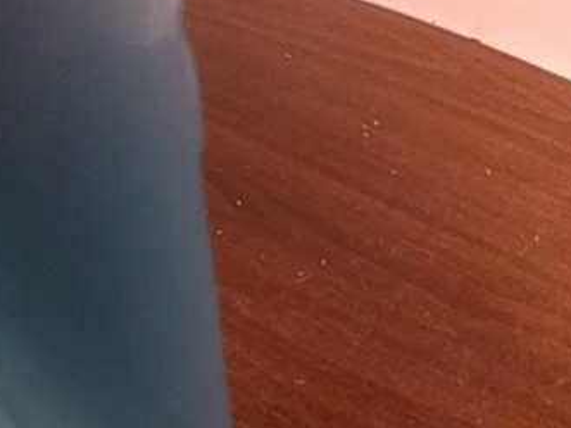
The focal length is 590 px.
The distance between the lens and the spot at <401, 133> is 0.32 meters.
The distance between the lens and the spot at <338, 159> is 0.31 meters.
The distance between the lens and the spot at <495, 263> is 0.26 meters.
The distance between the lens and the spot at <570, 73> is 0.42 meters.
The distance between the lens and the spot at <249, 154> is 0.30 meters.
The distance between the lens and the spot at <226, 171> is 0.29 meters.
